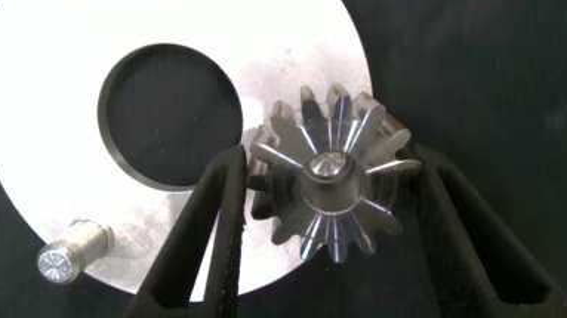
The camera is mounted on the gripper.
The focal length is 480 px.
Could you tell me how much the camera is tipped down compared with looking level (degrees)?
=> 77
